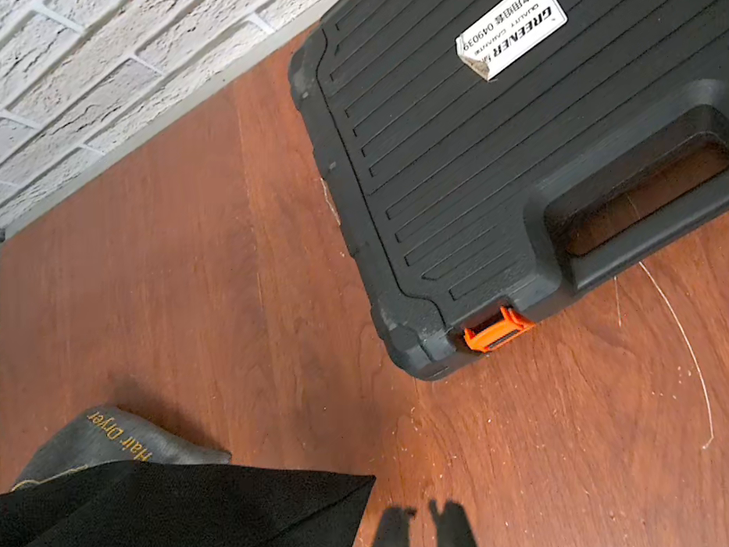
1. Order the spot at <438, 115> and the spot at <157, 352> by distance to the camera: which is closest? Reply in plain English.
That's the spot at <438, 115>.
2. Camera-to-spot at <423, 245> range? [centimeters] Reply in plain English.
Its depth is about 32.8 cm.
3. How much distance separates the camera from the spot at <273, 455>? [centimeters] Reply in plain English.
49.0 cm, roughly.
